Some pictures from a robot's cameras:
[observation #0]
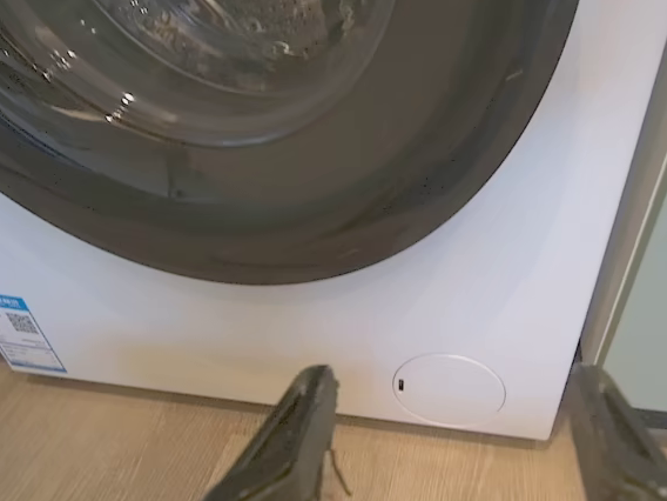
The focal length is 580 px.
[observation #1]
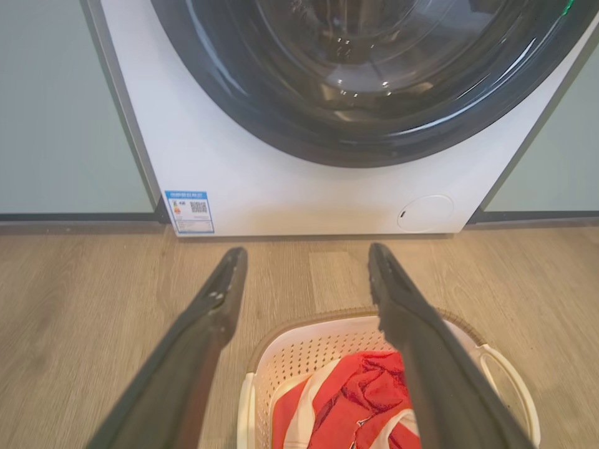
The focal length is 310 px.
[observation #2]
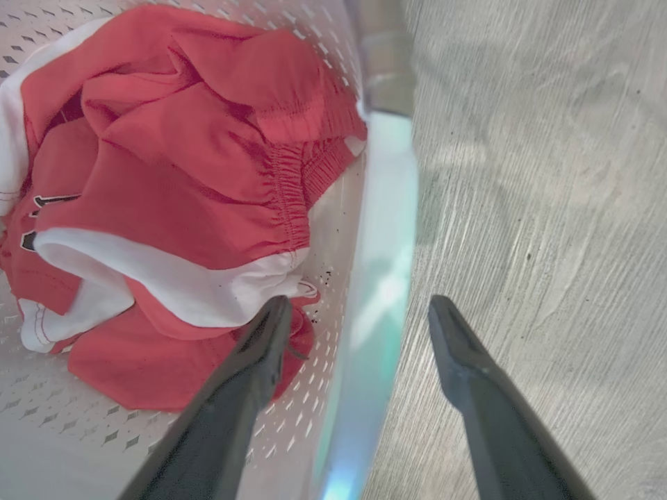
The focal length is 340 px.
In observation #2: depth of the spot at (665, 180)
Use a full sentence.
The distance between the lens and the spot at (665, 180) is 0.186 m.
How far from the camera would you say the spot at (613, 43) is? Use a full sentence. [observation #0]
The estimated depth of the spot at (613, 43) from the camera is 0.330 m.
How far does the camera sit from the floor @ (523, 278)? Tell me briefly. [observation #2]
The scene depth at the floor @ (523, 278) is 0.218 m.
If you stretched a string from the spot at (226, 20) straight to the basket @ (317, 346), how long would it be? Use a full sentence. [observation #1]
Going straight from the spot at (226, 20) to the basket @ (317, 346) covers 0.398 m.
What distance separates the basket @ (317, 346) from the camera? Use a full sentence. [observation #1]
Looking through the camera, the basket @ (317, 346) is about 0.401 m away.
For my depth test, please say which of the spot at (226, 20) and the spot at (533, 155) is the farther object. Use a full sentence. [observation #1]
Comparing the spot at (533, 155) and the spot at (226, 20), the more distant object is the spot at (533, 155).
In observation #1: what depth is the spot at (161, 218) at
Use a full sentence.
The distance from the camera to the spot at (161, 218) is 0.582 m.
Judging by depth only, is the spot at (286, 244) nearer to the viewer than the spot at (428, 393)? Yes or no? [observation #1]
no
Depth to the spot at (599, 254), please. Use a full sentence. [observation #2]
From the lens, the spot at (599, 254) is about 0.204 m away.
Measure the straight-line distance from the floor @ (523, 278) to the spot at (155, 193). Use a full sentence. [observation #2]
Between the floor @ (523, 278) and the spot at (155, 193), the distance is 0.217 m.
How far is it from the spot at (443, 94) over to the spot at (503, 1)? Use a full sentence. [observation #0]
Between the spot at (443, 94) and the spot at (503, 1), the distance is 0.063 m.
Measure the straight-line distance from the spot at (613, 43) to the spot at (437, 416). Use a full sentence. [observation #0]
The direct distance between the spot at (613, 43) and the spot at (437, 416) works out to 0.395 m.
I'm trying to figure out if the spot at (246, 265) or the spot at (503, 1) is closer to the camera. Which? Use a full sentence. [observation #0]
Of the spot at (246, 265) and the spot at (503, 1), the camera is closer to the spot at (503, 1).
